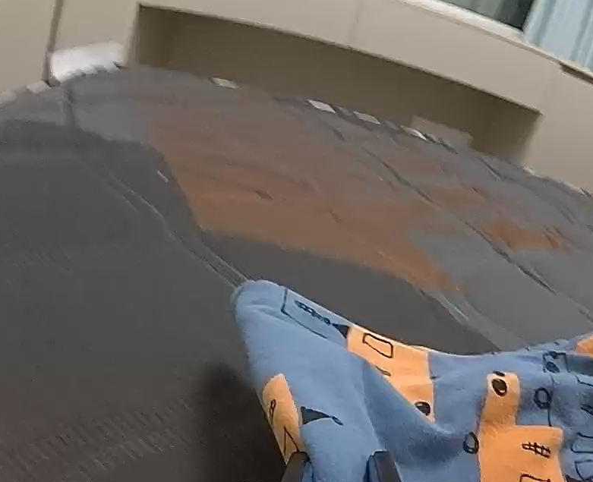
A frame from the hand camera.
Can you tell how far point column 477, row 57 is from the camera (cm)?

About 167.9 centimetres

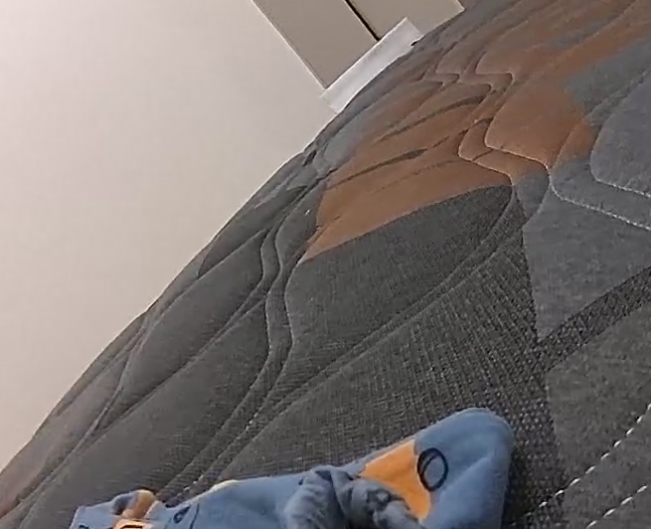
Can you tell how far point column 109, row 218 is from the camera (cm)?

About 172.2 centimetres

